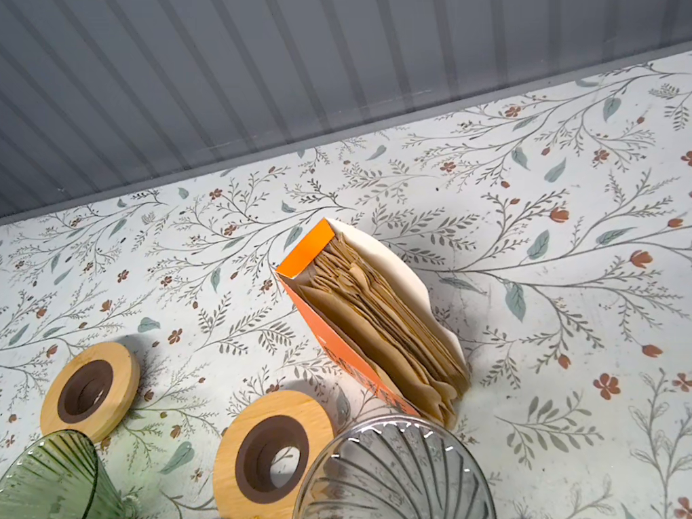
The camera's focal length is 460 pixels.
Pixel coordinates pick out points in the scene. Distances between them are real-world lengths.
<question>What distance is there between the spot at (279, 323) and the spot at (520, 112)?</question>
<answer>32.7 centimetres.</answer>
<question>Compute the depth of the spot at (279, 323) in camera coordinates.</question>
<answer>44.2 centimetres.</answer>
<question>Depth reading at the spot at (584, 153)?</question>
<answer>42.4 centimetres.</answer>
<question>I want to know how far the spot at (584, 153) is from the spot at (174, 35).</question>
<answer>46.2 centimetres.</answer>
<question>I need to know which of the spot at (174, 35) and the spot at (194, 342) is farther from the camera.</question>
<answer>The spot at (174, 35).</answer>
